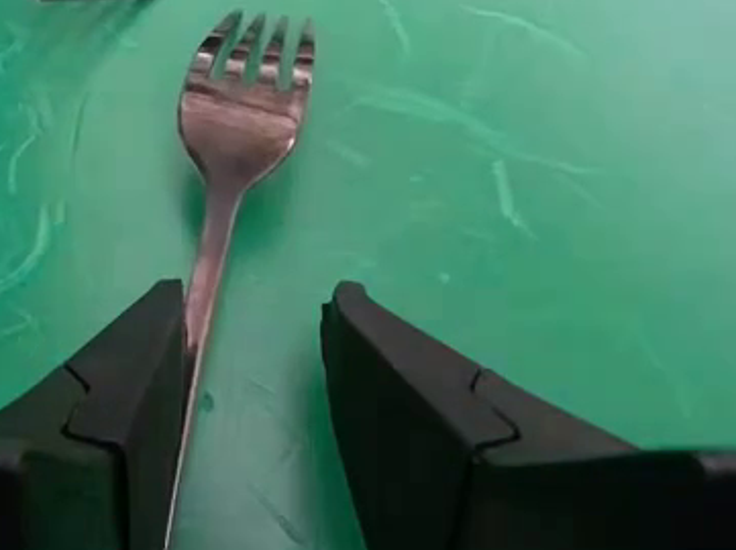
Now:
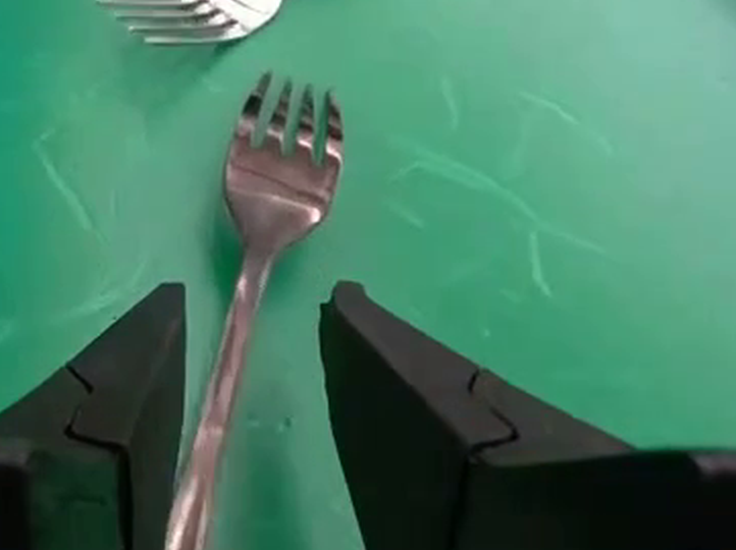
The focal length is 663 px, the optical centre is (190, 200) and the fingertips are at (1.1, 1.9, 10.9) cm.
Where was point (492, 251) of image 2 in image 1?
[452, 187]
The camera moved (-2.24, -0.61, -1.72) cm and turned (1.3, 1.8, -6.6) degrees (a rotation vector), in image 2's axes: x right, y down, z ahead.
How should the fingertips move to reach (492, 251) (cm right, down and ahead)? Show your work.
Same point in image 1: (452, 187)
Lens distortion: small
Corrected for the turn = (452, 187) rotated by (-1.3, -1.8, 6.6) degrees = (427, 231)
Shift in x = 427 - 492 = -65 px
Pixels from centre = 427 - 190 = 237 px
Depth = (focal length * move right - pixels from centre * move ahead) / shift = (663 * (-2.24) - 237 * (-1.72)) / (-65) = (-1485.12 - (-407.64)) / (-65) = -1077.48 / (-65) = 16.6 cm
Right of the camera = (x - centre x) * depth / focal length = (492 - 190) * 16.6 / 663 = 7.6 cm
Down from the camera = (y - centre y) * depth / focal length = (251 - 200) * 16.6 / 663 = 1.3 cm
From the fingertips = (right, down, depth) - fingertips = (7.6, 1.3, 16.6) - (1.1, 1.9, 10.9) = (6.5, -0.6, 5.7) cm
Between the fingers? no
